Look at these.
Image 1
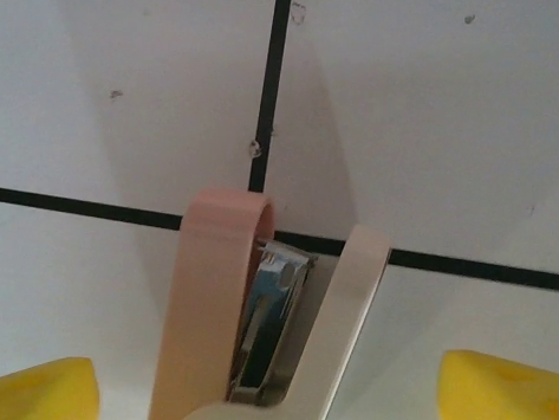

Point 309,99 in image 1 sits 11 centimeters from the camera.
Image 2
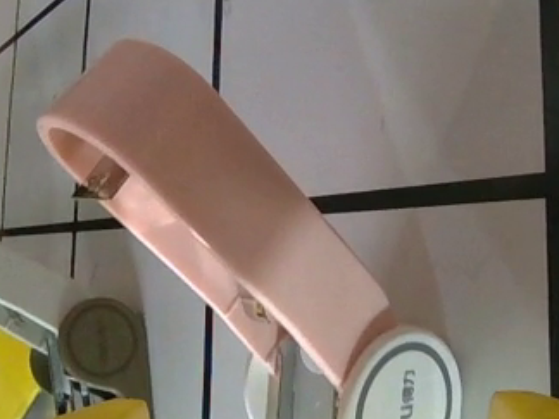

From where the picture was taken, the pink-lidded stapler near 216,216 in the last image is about 9 centimeters away.
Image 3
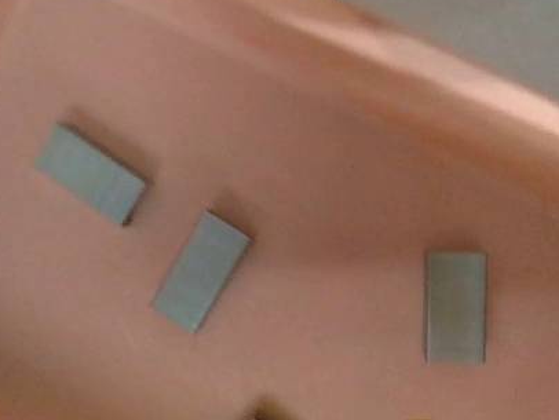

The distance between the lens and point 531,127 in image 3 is 8 centimeters.
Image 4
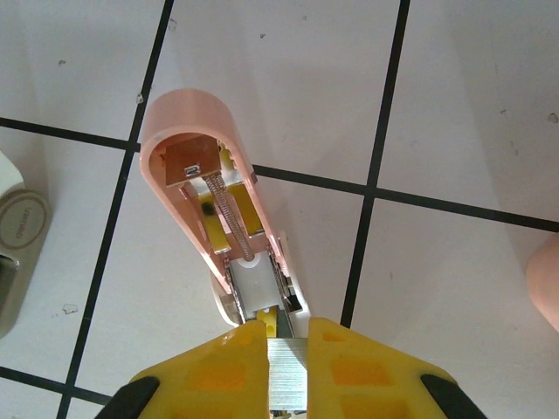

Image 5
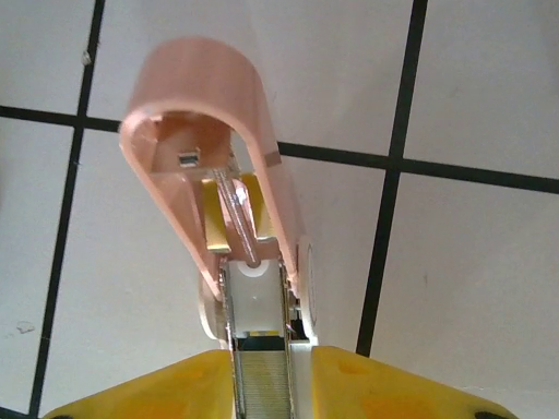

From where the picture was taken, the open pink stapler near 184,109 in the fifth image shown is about 6 centimeters away.
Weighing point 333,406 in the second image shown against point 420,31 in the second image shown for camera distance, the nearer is point 333,406 in the second image shown.
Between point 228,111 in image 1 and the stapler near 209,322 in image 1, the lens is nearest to the stapler near 209,322 in image 1.
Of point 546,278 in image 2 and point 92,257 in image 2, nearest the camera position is point 546,278 in image 2.
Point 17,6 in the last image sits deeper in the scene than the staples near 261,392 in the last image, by 3 centimeters.
